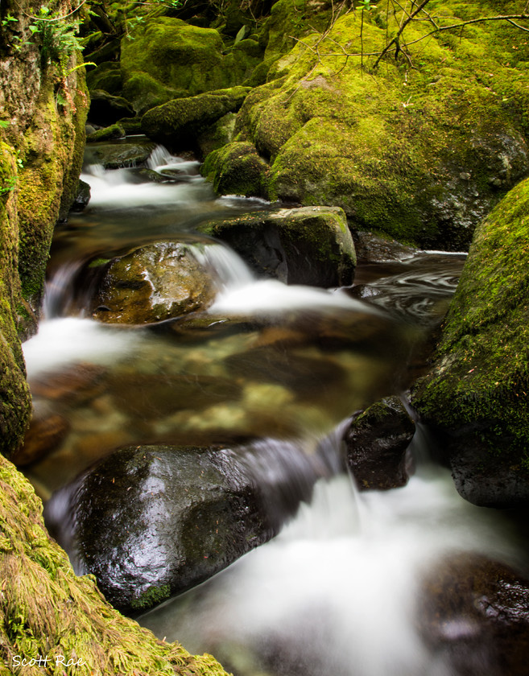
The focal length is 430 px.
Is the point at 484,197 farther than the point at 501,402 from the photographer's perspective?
Yes

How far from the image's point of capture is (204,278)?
17.3 ft

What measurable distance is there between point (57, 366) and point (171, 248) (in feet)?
6.61

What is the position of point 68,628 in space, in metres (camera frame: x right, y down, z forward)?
(-0.45, 0.67, 0.99)

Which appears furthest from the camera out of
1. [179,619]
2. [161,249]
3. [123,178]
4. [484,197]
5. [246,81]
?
[246,81]

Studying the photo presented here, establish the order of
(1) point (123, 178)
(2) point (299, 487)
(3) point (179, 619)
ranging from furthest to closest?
1. (1) point (123, 178)
2. (2) point (299, 487)
3. (3) point (179, 619)

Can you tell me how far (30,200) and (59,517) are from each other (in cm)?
290

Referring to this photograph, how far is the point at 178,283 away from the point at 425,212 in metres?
4.06

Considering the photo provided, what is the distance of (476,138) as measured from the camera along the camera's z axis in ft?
21.9

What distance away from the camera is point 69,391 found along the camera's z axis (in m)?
3.54

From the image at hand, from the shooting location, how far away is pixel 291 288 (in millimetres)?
5734

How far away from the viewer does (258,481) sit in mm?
2801

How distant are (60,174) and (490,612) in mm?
5117

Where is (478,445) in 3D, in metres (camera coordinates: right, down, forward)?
(1.42, 0.71, 2.85)

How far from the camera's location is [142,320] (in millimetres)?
4734

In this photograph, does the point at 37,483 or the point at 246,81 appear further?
the point at 246,81

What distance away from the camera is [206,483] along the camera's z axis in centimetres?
261

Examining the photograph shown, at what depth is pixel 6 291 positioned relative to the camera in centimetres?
289

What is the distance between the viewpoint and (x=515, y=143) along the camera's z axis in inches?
257

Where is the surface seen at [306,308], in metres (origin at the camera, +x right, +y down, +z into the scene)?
(0.51, -0.36, 5.21)

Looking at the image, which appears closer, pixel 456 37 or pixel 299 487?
pixel 299 487

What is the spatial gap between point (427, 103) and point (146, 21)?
14770 millimetres

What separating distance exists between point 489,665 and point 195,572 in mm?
1572
